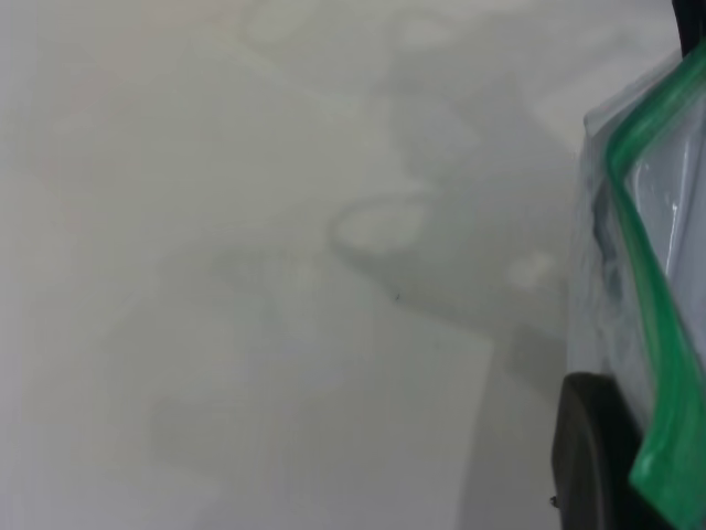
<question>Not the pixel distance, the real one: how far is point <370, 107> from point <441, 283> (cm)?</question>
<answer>About 12.7 cm, straight-line.</answer>
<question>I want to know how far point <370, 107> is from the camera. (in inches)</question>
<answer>The camera is 15.6 in from point <370, 107>.</answer>
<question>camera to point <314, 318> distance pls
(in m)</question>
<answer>Around 0.318 m.</answer>
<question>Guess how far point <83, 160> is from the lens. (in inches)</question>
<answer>Close to 14.8 in.</answer>
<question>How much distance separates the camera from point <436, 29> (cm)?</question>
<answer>Depth: 43.3 cm.</answer>
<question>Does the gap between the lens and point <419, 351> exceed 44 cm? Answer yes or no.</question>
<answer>No</answer>
